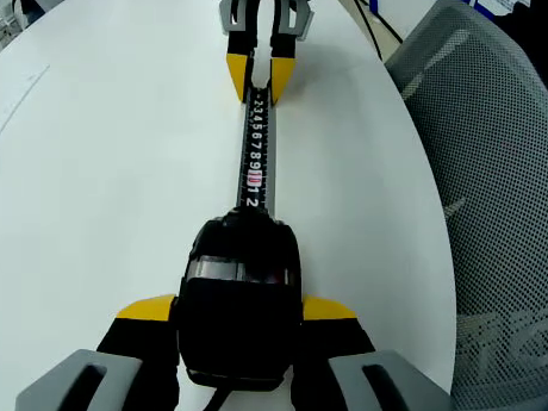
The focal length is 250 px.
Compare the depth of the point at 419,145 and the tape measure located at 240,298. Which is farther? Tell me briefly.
The farther one is the point at 419,145.
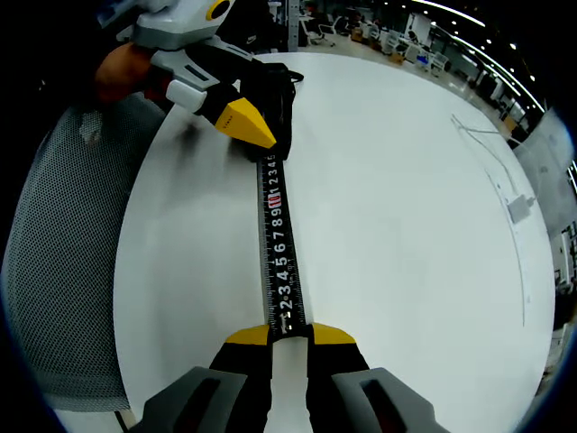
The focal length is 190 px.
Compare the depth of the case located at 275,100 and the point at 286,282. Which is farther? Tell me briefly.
The farther one is the case located at 275,100.
